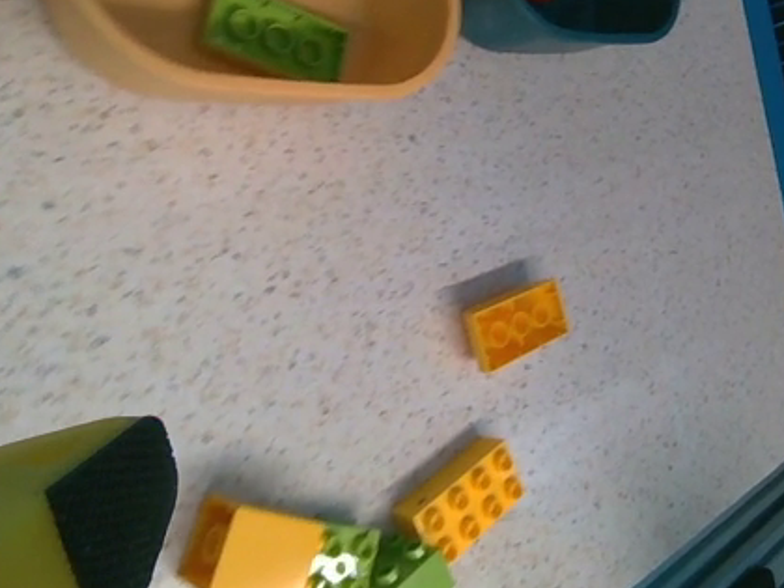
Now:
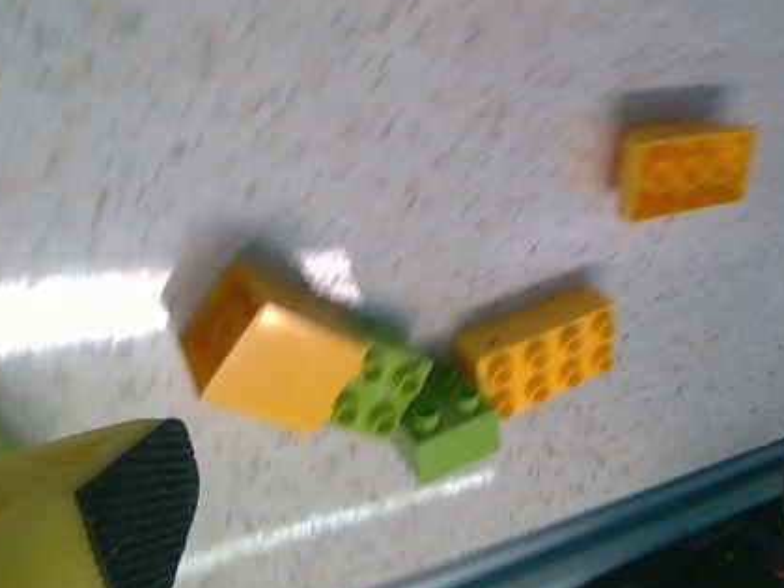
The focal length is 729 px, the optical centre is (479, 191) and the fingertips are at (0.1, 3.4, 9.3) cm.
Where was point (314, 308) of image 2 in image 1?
[273, 509]
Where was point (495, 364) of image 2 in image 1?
[428, 516]
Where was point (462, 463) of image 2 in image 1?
out of view
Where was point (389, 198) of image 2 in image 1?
[308, 414]
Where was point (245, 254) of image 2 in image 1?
[213, 487]
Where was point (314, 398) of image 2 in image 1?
[291, 576]
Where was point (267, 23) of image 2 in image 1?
[190, 315]
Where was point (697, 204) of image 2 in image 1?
[534, 345]
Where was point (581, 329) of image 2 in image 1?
[486, 467]
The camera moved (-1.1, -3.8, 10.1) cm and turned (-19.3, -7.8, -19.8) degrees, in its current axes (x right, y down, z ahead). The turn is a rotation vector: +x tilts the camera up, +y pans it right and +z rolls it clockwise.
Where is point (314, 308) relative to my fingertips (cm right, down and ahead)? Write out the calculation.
In image 1: (273, 509)
Lens distortion: small
With the camera's turn undone = (273, 509) rotated by (19.3, 7.8, 19.8) degrees = (340, 182)
Disparity in y = 182 - 308 = -126 px
Pixels from centre = 182 - 191 = -9 px
Depth = (focal length * move down - pixels from centre * move ahead) / disparity = (729 * (-3.8) - (-9) * 10.1) / (-126) = (-2770.2 - (-90.9)) / (-126) = -2679.3 / (-126) = 21.3 cm
Right of the camera = (x - centre x) * depth / focal length = (314 - 479) * 21.3 / 729 = -4.8 cm
Down from the camera = (y - centre y) * depth / focal length = (308 - 191) * 21.3 / 729 = 3.4 cm
Offset = (right, down, depth) - fingertips = (-4.8, 3.4, 21.3) - (0.1, 3.4, 9.3) = (-4.9, 0.0, 12.0) cm
If I closed now, would that point be between the fingertips? no
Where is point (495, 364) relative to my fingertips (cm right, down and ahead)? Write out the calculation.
In image 1: (428, 516)
Lens distortion: small
With the camera's turn undone = (428, 516) rotated by (19.3, 7.8, 19.8) degrees = (469, 238)
Disparity in y = 238 - 364 = -126 px
Pixels from centre = 238 - 191 = 47 px
Depth = (focal length * move down - pixels from centre * move ahead) / disparity = (729 * (-3.8) - 47 * 10.1) / (-126) = (-2770.2 - 474.7) / (-126) = -3244.9 / (-126) = 25.8 cm
Right of the camera = (x - centre x) * depth / focal length = (495 - 479) * 25.8 / 729 = 0.6 cm
Down from the camera = (y - centre y) * depth / focal length = (364 - 191) * 25.8 / 729 = 6.1 cm
Offset = (right, down, depth) - fingertips = (0.6, 6.1, 25.8) - (0.1, 3.4, 9.3) = (0.5, 2.7, 16.5) cm
If I closed now, would that point be between the fingertips? no
